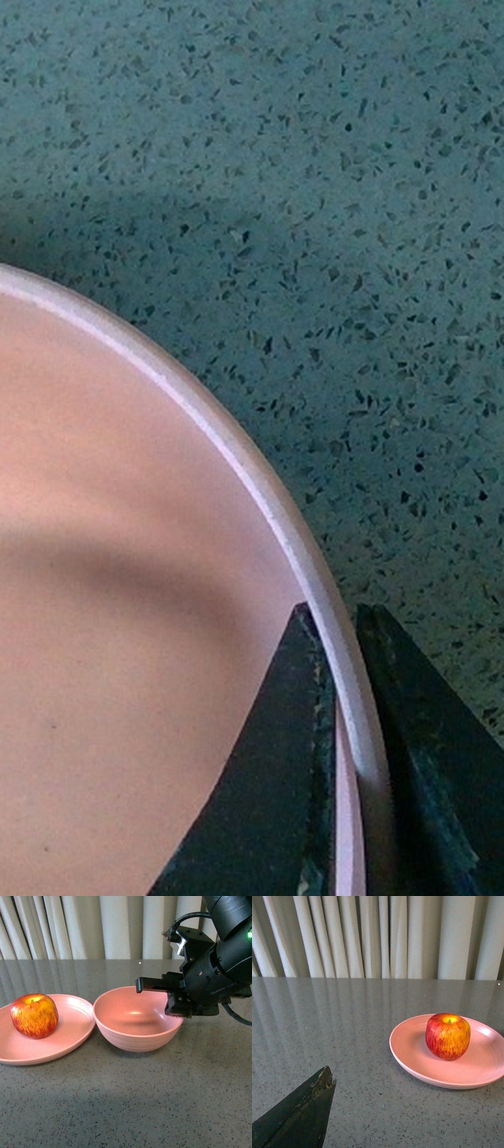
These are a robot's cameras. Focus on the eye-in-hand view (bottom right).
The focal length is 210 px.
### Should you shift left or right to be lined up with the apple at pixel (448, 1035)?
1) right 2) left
1

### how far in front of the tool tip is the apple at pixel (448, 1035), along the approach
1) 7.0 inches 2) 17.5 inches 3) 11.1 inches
1

